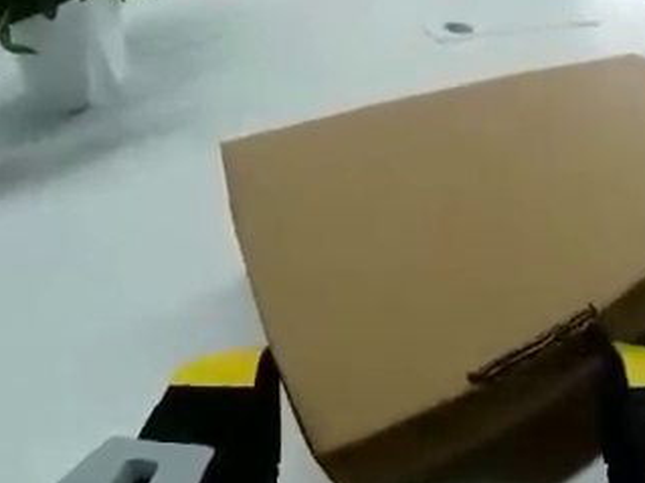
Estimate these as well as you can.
**Question:** Range to pixel [199, 350]? Round it.
**Answer:** 0.24 meters

**Question:** Could you estimate how far pixel [546, 106] is from the camera? Round it.
**Answer:** 0.18 meters

**Question:** What's the z-distance of pixel [94, 330] from the camera? Round it.
**Answer:** 0.25 meters

**Question:** Say how far pixel [94, 330] is from pixel [199, 350]. Round it.
**Answer:** 0.08 meters

**Question:** Compare pixel [187, 1] with pixel [191, 348]: which one is closer to the camera?
**Answer:** pixel [191, 348]

**Question:** Between pixel [472, 130] and pixel [373, 81], which is at greater depth?
**Answer:** pixel [373, 81]

